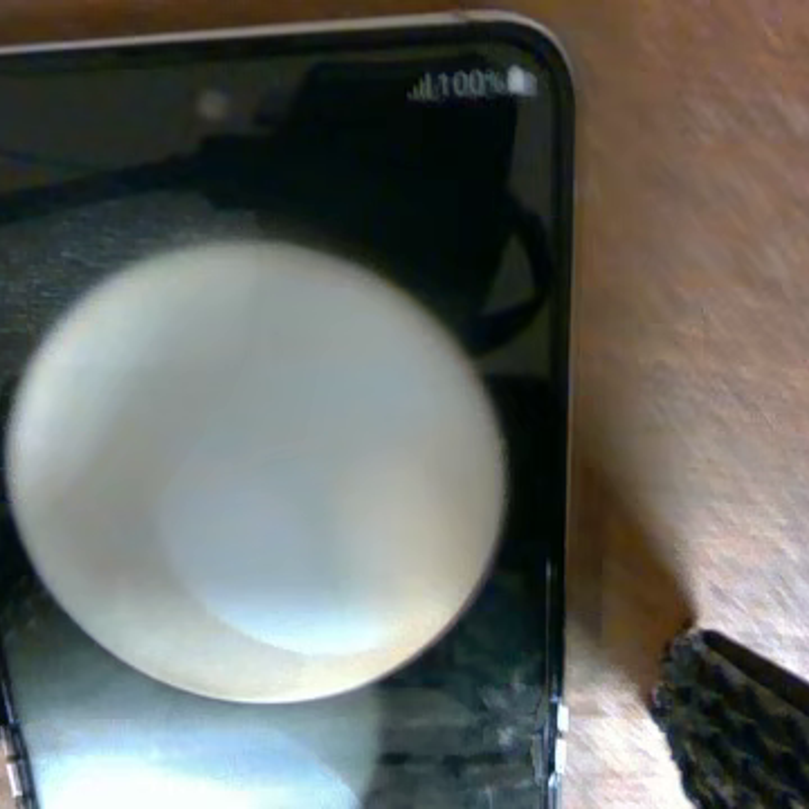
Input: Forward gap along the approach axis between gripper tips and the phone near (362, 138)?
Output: 0.8 cm forward.
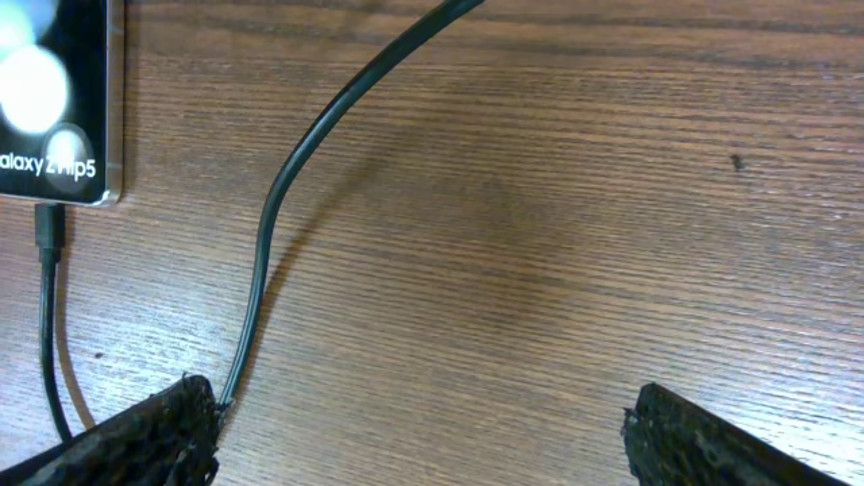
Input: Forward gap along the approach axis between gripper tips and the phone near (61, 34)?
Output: 12.1 cm forward.
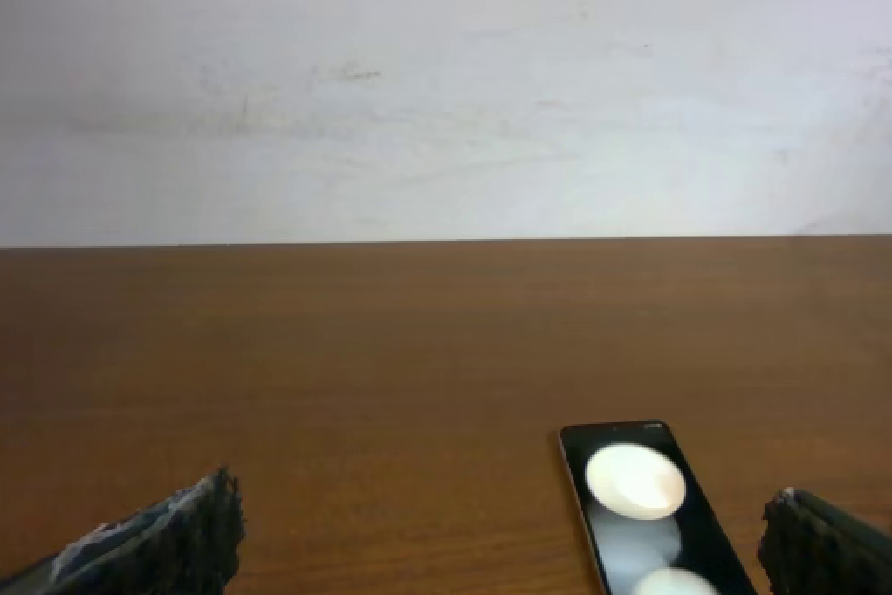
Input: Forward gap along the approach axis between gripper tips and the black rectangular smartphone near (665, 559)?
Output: 12.8 cm forward.
